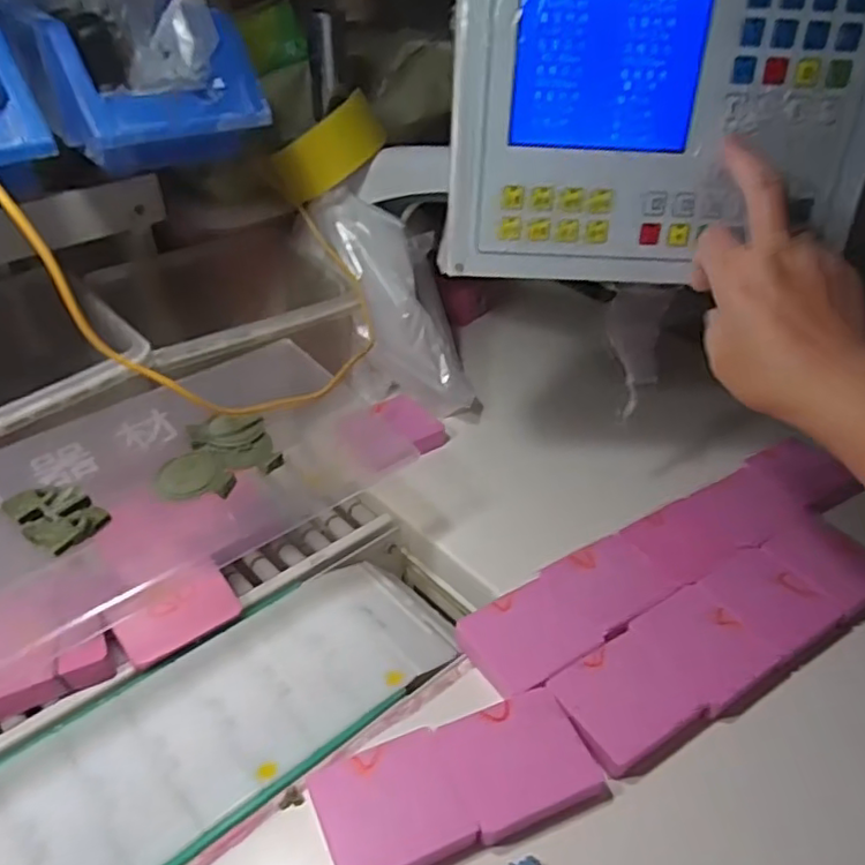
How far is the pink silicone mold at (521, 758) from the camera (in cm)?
39.9
